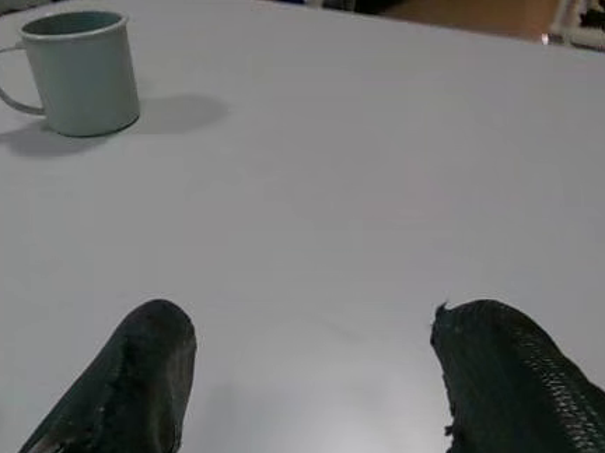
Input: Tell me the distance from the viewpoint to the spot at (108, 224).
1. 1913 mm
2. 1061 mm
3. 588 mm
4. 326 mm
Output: 4.
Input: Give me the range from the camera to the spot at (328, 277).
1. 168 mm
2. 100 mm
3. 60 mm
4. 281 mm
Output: 4.
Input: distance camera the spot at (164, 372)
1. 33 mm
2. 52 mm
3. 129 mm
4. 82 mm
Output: 4.
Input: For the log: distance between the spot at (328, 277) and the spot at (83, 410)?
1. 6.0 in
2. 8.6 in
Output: 2.
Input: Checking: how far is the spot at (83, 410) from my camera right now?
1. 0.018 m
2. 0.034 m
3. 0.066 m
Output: 3.
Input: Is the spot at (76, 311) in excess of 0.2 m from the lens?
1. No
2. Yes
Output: 2.
